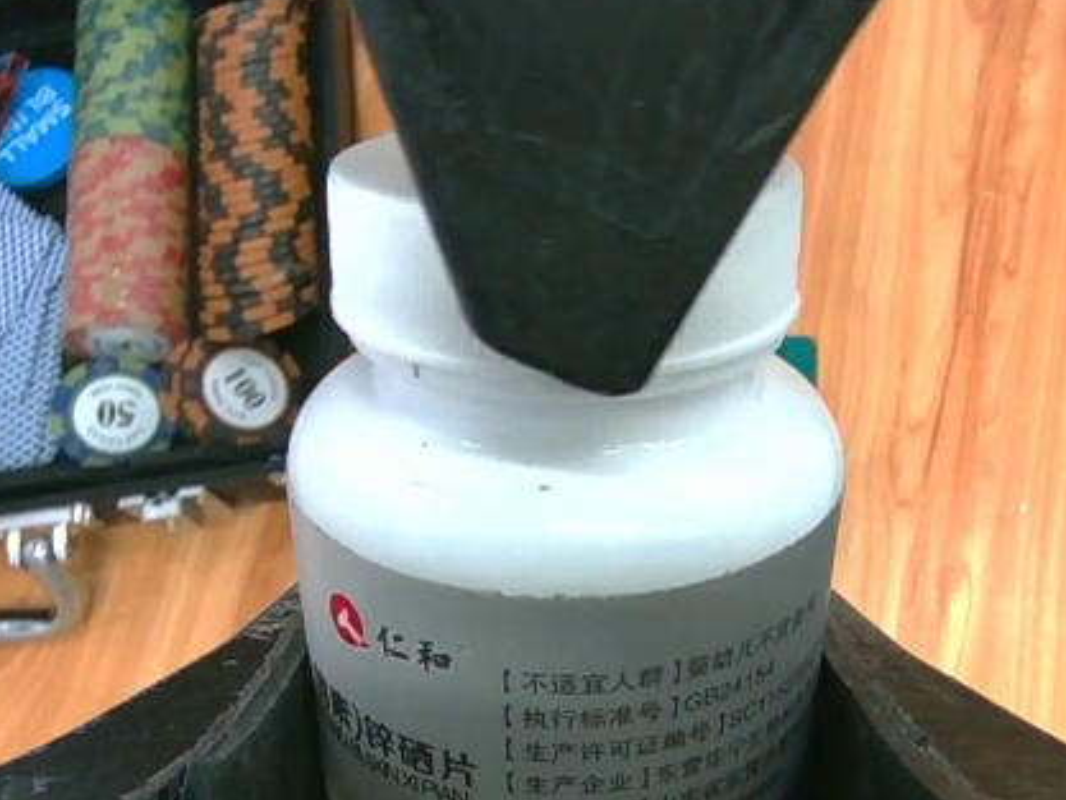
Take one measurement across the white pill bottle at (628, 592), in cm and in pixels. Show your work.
Physical size ≈ 4.5 cm
Endpoints: (300, 592), (829, 592)
Size in pixels = 829 - 300 = 529 px
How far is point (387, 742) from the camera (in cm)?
9.1
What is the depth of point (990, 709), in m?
0.096
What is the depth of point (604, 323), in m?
0.068
